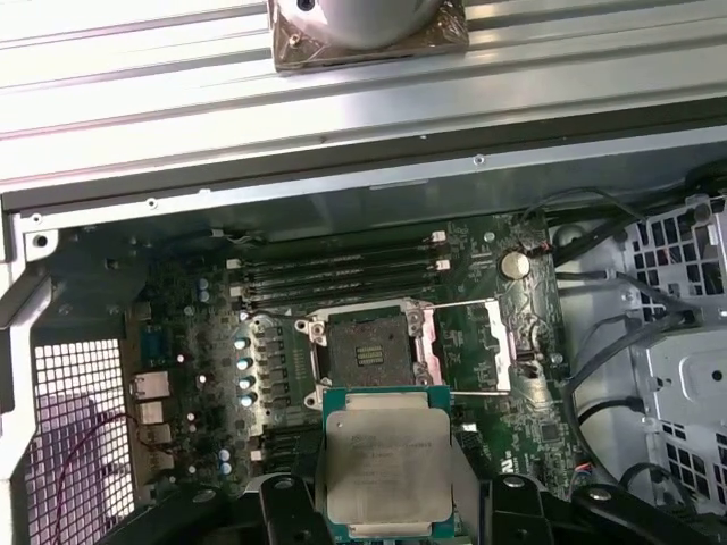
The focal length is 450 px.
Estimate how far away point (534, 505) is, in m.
0.099
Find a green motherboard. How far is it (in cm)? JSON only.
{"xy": [215, 342], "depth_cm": 33.2}
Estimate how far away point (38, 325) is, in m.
0.207
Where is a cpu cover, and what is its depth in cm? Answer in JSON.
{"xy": [487, 346], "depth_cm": 32.8}
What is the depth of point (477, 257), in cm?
33.3
